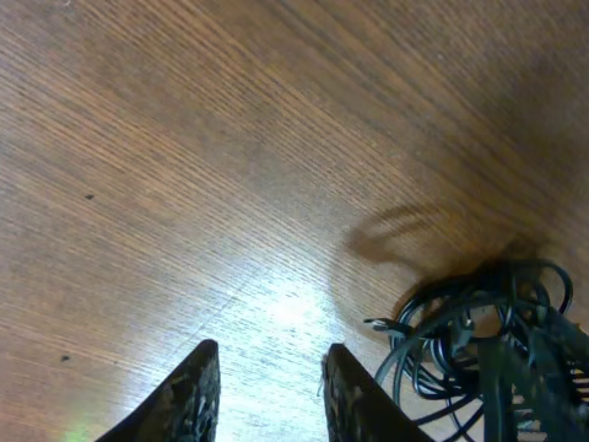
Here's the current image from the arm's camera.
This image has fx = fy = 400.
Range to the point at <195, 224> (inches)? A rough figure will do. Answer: 7
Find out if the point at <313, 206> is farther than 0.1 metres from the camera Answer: Yep
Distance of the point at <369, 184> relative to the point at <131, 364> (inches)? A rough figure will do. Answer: 6
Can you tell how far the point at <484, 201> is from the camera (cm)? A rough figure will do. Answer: 20
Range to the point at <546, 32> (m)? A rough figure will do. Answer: 0.16
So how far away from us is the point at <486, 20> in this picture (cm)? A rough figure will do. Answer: 15
